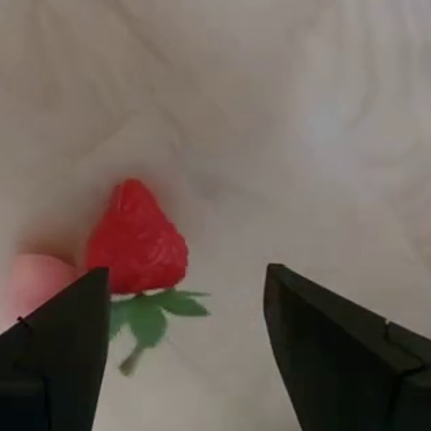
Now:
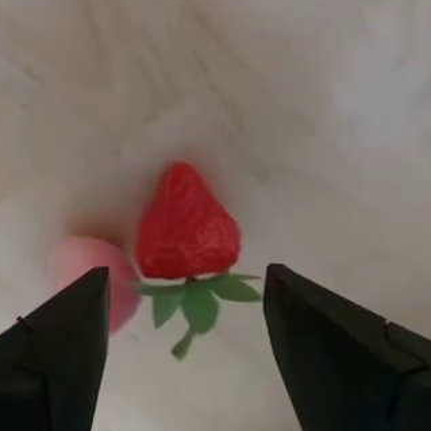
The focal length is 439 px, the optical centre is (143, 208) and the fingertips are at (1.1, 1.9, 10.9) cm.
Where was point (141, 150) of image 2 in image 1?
[89, 166]
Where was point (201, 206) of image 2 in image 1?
[151, 222]
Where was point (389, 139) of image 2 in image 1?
[326, 160]
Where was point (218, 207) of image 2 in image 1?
[167, 224]
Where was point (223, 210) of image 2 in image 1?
[172, 226]
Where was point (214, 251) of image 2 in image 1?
[163, 267]
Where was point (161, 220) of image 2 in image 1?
[112, 237]
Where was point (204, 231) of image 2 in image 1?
[154, 247]
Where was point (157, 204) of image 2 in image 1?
[108, 221]
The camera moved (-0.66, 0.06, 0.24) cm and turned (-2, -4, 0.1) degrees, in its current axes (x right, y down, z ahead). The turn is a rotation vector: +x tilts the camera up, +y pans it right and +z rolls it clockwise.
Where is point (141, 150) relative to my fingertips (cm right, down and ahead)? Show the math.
Match in image 1: (89, 166)
Lens distortion: small
Without the rotation = (89, 166) rotated by (2, 4, -0.1) degrees = (120, 151)
Shift in x = 120 - 141 = -21 px
Pixels from centre = 120 - 143 = -23 px
Depth = (focal length × move right - pixels from centre × move ahead) / shift = (439 × (-0.66) - (-23) × 0.24) / (-21) = (-289.74 - (-5.52)) / (-21) = -284.22 / (-21) = 13.5 cm
Right of the camera = (x - centre x) × depth / focal length = (141 - 143) × 13.5 / 439 = -0.1 cm
Down from the camera = (y - centre y) × depth / focal length = (150 - 208) × 13.5 / 439 = -1.8 cm
From the fingertips = (right, down, depth) - fingertips = (-0.1, -1.8, 13.5) - (1.1, 1.9, 10.9) = (-1.2, -3.7, 2.6) cm
Between the fingers? no
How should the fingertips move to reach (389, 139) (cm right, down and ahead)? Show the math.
Match in image 1: (326, 160)
Lens distortion: small, but the shift is too small to rely on once the turn is undone
Depth ≈ 13.7 cm
Right of the camera = (x - centre x) × depth / focal length = (389 - 143) × 13.7 / 439 = 7.7 cm
Down from the camera = (y - centre y) × depth / focal length = (139 - 208) × 13.7 / 439 = -2.2 cm
From the fingertips = (right, down, depth) - fingertips = (7.7, -2.2, 13.7) - (1.1, 1.9, 10.9) = (6.6, -4.1, 2.8) cm
Between the fingers? no
